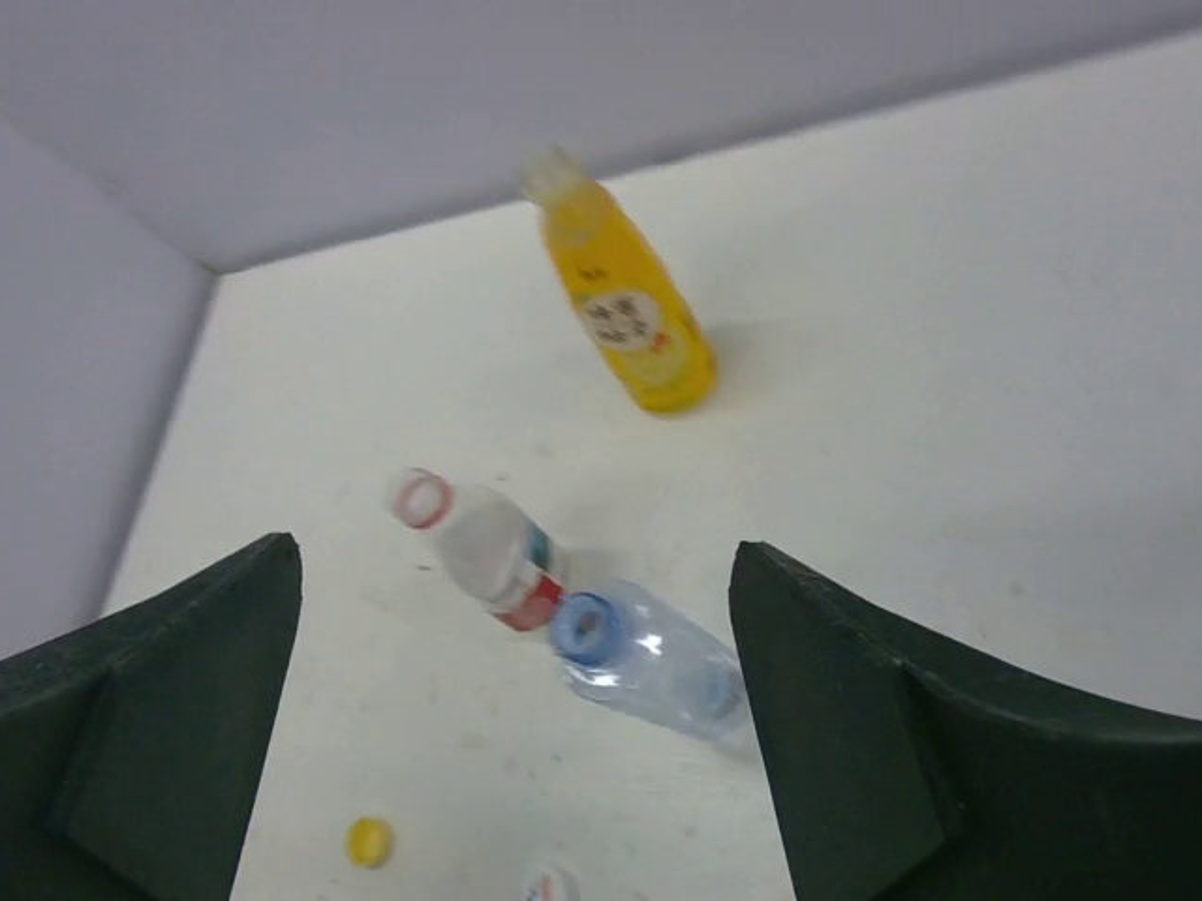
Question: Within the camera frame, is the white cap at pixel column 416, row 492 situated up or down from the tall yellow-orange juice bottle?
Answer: Down

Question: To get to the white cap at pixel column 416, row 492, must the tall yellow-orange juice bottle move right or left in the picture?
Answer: Left

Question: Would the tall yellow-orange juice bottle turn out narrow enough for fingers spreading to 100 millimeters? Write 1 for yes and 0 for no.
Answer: 1

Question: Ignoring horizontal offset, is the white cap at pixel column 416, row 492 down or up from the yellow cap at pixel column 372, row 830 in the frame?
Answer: Up

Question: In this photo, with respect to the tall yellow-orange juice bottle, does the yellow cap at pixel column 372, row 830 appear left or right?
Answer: Left

